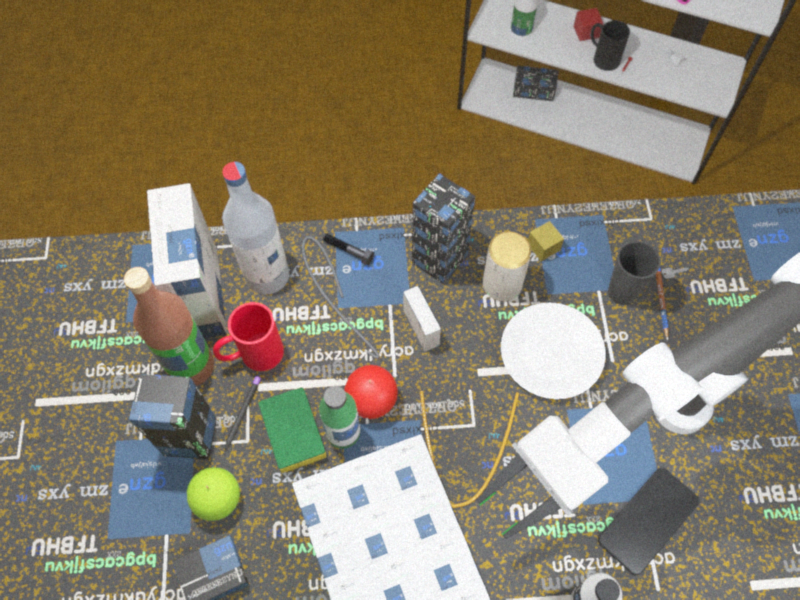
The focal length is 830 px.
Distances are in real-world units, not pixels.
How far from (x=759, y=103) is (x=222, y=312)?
1.99m

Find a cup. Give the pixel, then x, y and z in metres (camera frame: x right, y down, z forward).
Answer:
(636, 264), at (0.385, -0.058, 1.343)

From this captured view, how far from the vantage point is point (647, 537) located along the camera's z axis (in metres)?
1.20

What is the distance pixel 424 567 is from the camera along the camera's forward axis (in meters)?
1.14

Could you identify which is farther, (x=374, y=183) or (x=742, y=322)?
(x=374, y=183)

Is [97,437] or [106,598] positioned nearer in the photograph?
[106,598]

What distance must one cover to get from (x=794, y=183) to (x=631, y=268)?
4.562ft

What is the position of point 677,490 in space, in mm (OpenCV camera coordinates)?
(413, 283, 1229)

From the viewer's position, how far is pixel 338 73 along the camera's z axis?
2.66 m

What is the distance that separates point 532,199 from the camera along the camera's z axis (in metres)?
2.44

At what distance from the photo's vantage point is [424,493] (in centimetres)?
118.1

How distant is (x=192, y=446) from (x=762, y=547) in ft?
2.76

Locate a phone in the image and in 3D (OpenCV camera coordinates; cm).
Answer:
[648,521], at (36.4, 32.4, 120.9)

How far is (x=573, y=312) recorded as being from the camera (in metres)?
1.35

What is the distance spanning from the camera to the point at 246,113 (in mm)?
2591

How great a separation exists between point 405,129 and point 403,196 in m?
0.25

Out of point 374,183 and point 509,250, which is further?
point 374,183

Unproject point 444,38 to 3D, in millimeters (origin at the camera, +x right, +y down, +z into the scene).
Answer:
(147, -863, 2724)

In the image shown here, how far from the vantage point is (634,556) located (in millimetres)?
1187
